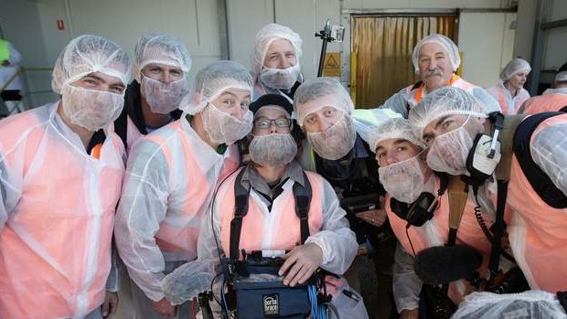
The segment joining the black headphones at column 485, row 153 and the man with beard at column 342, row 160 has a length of 55 cm.
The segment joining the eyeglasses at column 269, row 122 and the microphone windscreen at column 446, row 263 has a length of 72 cm.
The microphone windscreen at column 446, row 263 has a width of 11 cm.
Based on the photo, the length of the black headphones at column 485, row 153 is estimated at 21 cm.
